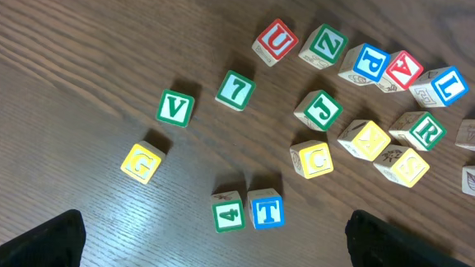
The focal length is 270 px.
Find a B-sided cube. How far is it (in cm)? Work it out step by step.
Position in the image: (276, 40)
Opposite edges: (260, 57), (288, 29)
Apparent span = sqrt((288 - 260)^2 + (57 - 29)^2) = 40 px
Actual span ≈ 3.6 cm
Distance = focal length * actual span / apparent span = 270 * 3.6 / 40 = 24.3 cm
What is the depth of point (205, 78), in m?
0.284
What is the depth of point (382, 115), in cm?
29.2
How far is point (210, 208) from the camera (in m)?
0.293
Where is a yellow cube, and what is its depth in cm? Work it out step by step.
Position in the image: (144, 158)
Opposite edges: (132, 177), (152, 146)
Apparent span = sqrt((152 - 132)^2 + (177 - 146)^2) = 37 px
Actual span ≈ 3.5 cm
Distance = focal length * actual span / apparent span = 270 * 3.5 / 37 = 25.5 cm
